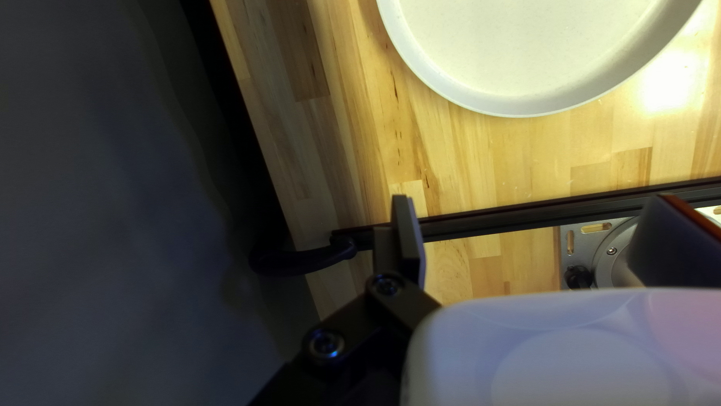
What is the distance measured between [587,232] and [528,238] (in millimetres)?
56

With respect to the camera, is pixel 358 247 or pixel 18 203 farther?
pixel 358 247

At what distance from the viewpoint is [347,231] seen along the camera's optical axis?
440 mm

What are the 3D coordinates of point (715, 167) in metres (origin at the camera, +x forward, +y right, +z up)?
(0.367, 0.326, 0.041)

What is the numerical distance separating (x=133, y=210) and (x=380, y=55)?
263 mm

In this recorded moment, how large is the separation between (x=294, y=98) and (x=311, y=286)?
0.743 feet

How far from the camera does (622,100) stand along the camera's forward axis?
0.349m

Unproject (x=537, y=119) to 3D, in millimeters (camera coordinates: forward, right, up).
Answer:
(365, 162, 85)

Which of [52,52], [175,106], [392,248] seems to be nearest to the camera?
[392,248]

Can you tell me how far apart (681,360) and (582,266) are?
408mm

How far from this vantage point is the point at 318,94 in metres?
0.377

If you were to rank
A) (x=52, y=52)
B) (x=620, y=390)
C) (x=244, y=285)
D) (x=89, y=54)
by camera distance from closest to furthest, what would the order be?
(x=620, y=390) < (x=52, y=52) < (x=89, y=54) < (x=244, y=285)

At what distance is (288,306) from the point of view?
1.951 feet

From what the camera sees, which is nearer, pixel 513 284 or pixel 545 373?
pixel 545 373

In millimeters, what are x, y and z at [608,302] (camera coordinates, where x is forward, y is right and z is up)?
(77, 48, -17)

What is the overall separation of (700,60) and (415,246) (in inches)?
14.39

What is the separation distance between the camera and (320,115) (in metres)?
0.386

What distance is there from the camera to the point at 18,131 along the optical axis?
0.914ft

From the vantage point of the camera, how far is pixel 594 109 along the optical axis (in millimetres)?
356

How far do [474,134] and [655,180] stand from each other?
6.96 inches

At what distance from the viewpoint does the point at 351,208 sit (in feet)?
1.412

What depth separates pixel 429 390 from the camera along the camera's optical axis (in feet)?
0.215

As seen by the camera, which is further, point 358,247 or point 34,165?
point 358,247
